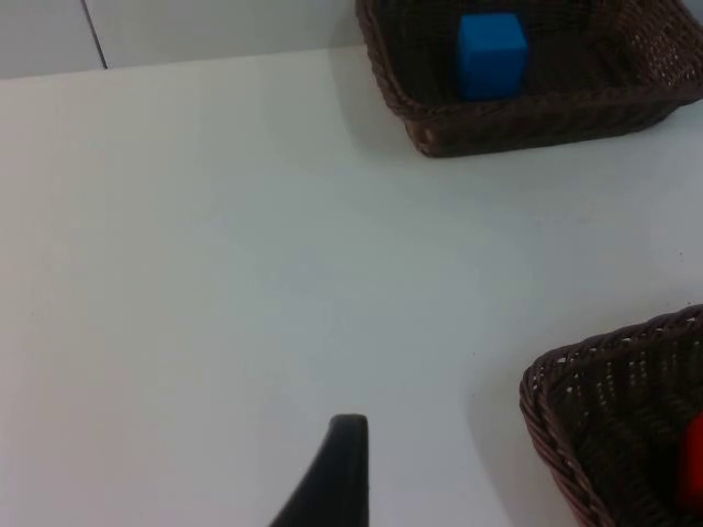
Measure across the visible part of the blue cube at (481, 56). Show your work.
Real size ≈ 5.8 cm
Edges: (456, 56), (525, 56)
Size in the image = 525 - 456 = 69 px
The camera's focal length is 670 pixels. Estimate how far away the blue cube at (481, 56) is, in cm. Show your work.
Depth = focal length * real size / size in the image = 670 * 5.8 / 69 = 56.3 cm
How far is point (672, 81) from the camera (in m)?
0.602
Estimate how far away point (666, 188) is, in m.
0.575
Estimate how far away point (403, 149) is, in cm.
59.8
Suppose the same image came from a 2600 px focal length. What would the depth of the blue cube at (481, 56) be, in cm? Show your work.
Depth = focal length * real size / size in the image = 2600 * 5.8 / 69 = 218.6 cm
